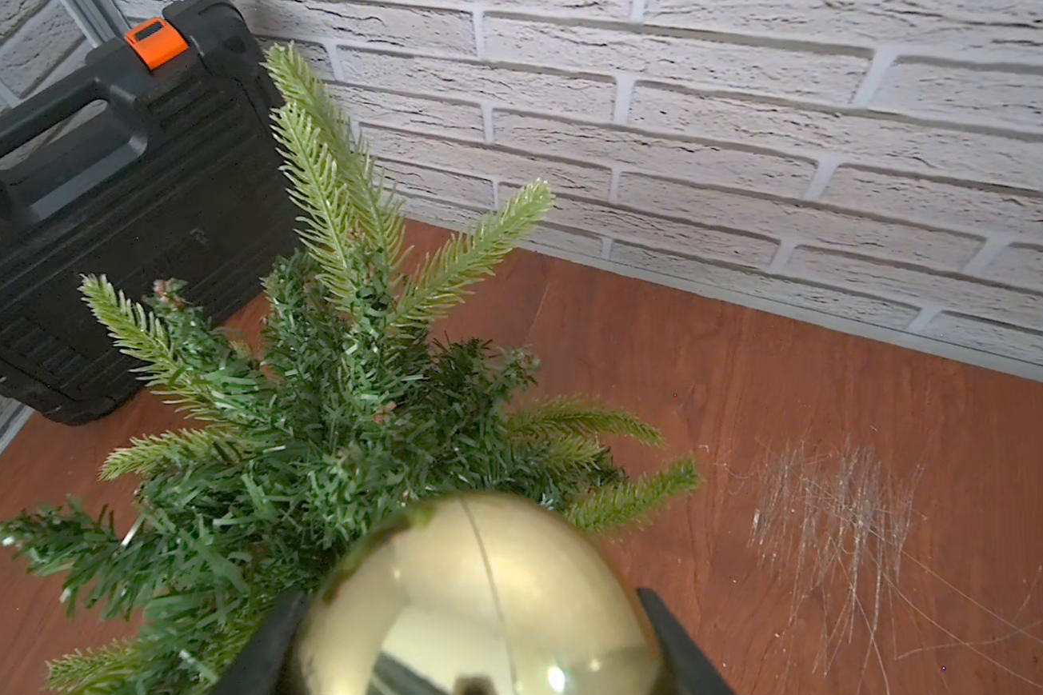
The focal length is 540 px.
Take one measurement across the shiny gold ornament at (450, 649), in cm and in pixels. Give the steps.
Actual size ≈ 5.0 cm
Opposite edges: (296, 649), (658, 649)
Apparent size = 658 - 296 = 362 px
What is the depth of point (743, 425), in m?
0.499
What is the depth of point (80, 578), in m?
0.156
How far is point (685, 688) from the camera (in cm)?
7.1
